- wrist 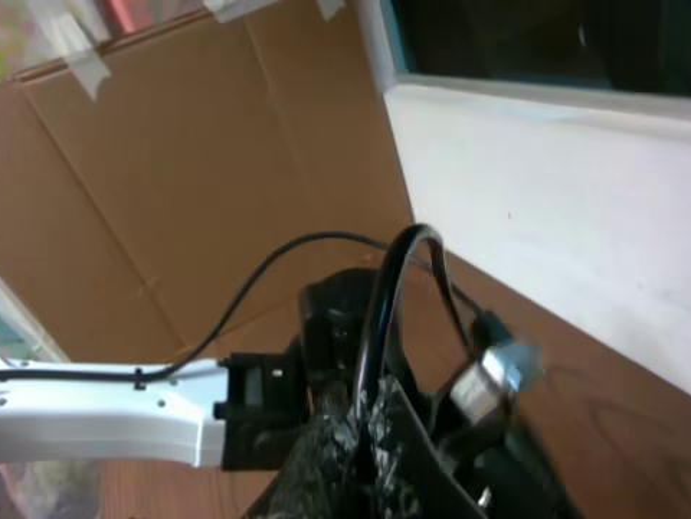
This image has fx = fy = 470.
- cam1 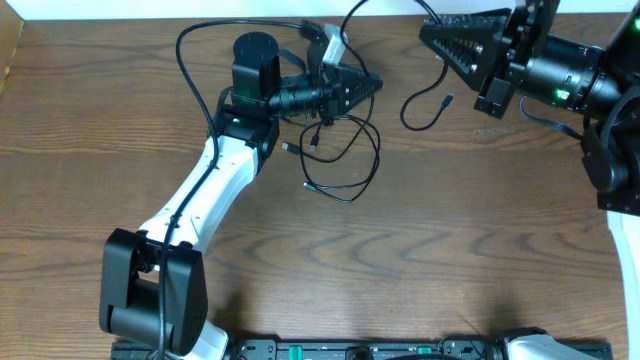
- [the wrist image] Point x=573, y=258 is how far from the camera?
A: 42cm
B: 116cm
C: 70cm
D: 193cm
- C: 70cm
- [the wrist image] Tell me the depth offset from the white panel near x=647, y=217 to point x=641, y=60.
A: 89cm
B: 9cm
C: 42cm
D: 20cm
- B: 9cm
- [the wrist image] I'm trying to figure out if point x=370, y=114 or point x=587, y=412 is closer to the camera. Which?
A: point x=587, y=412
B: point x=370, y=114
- A: point x=587, y=412
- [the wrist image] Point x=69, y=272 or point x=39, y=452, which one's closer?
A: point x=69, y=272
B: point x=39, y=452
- B: point x=39, y=452
